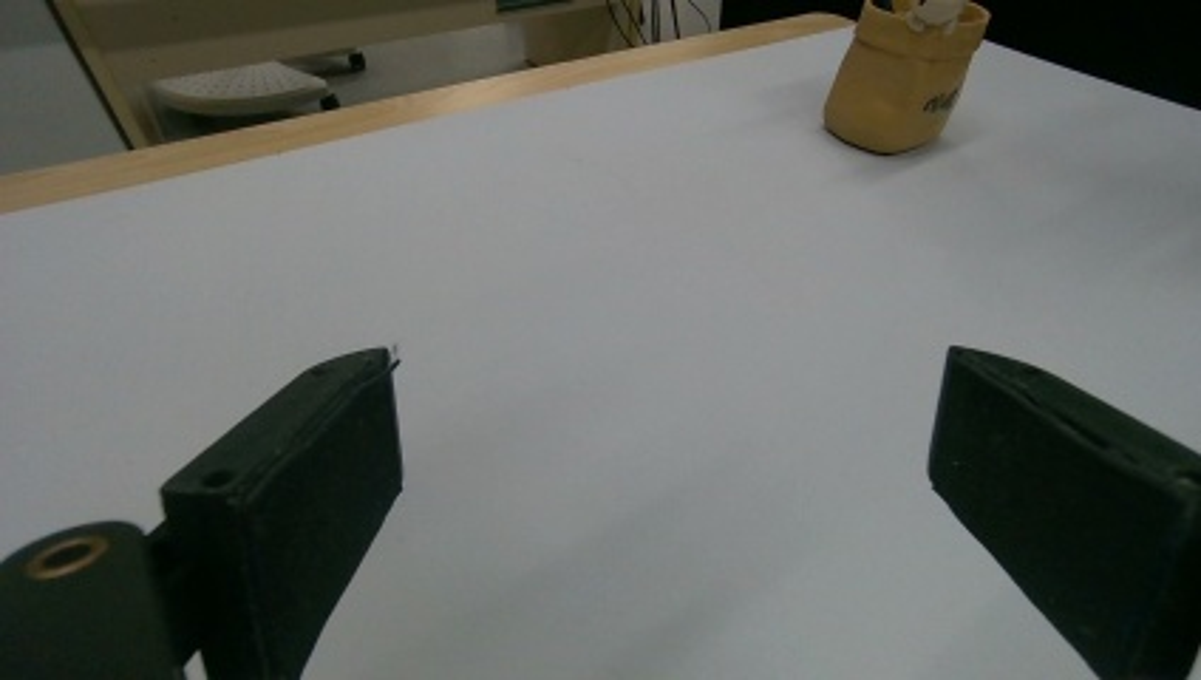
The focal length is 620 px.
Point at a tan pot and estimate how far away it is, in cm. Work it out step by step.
Position in the image: (902, 72)
Opposite edges: (847, 48), (958, 91)
Size in the image = √((958 - 847)² + (91 - 48)²) = 119 px
True size ≈ 7.2 cm
Depth = focal length · true size / size in the image = 620 · 7.2 / 119 = 37.5 cm
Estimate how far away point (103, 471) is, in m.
0.207
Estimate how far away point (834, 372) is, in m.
0.252
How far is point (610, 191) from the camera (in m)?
0.351
